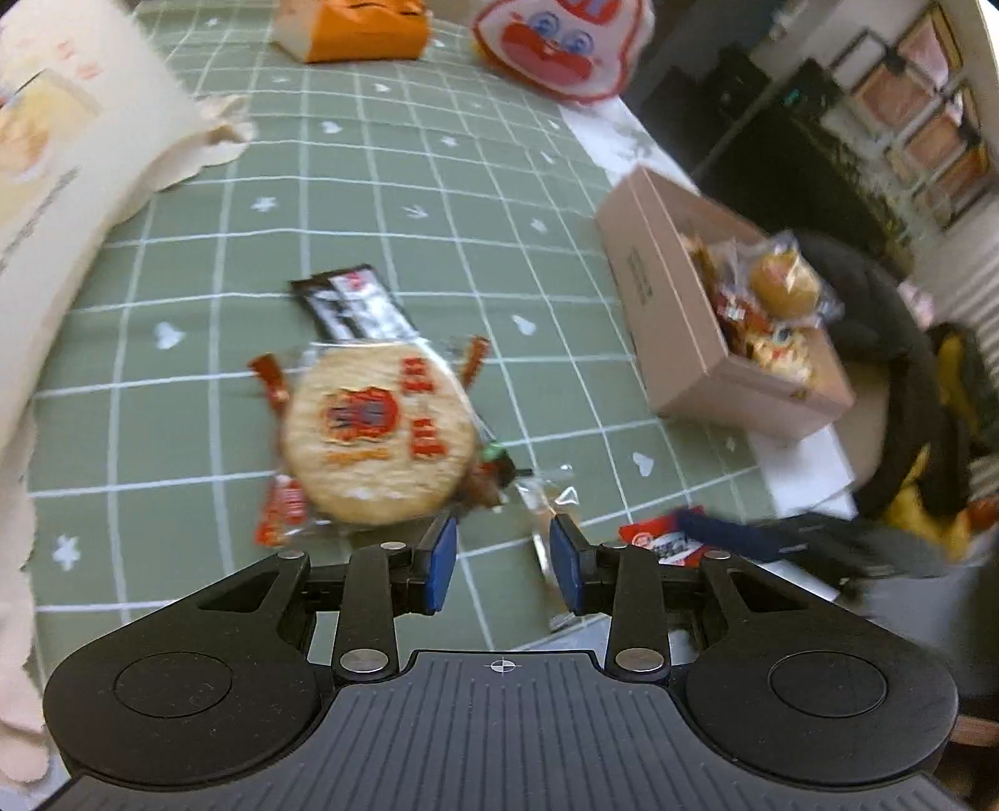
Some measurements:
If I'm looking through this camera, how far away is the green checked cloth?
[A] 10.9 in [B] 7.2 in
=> [A]
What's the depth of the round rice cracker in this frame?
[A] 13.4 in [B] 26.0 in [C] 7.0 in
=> [C]
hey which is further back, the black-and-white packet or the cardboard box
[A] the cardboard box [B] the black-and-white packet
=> [A]
